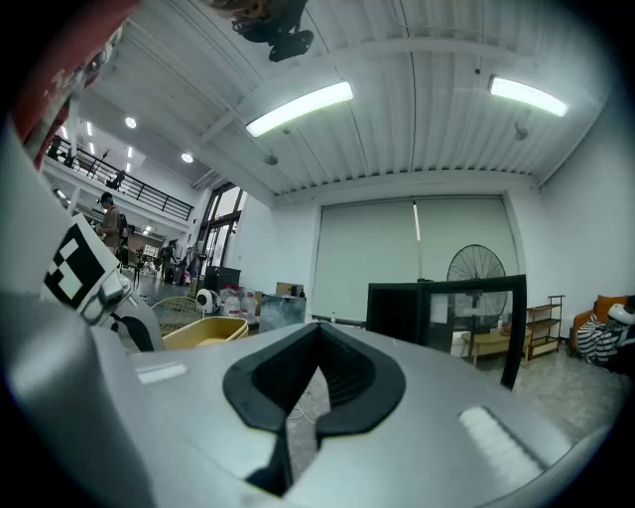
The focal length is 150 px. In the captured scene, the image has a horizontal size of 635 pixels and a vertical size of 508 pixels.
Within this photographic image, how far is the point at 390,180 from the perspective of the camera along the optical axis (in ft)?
7.249

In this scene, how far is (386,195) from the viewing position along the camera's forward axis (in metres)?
2.418

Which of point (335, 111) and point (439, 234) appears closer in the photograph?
point (335, 111)

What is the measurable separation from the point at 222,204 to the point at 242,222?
7.120 ft

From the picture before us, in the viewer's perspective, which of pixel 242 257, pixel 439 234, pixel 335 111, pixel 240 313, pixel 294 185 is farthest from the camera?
pixel 242 257

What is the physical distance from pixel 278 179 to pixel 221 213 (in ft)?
11.016

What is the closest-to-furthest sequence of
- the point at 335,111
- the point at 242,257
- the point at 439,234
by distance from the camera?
the point at 335,111
the point at 439,234
the point at 242,257

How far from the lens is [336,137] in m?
1.699

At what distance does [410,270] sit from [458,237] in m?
0.974

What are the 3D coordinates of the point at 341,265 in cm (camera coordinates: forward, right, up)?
(251.7, 36.7, -25.1)

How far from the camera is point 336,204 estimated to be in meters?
2.843

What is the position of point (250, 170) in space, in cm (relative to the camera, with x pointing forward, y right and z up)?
(235.3, -124.9, 144.4)

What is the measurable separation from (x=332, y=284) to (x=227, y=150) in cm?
278.3

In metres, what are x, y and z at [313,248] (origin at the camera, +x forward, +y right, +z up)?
(2.667, -0.129, 0.038)

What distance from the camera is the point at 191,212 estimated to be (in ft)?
17.505

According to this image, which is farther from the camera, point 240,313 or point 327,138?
point 240,313

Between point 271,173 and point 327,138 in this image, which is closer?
point 327,138

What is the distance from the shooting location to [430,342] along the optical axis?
1.457ft

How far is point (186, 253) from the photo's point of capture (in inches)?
182.21

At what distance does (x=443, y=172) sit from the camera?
1877 mm

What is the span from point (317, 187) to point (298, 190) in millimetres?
431

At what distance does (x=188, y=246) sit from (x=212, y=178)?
2934 millimetres

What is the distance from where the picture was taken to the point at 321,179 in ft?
8.480
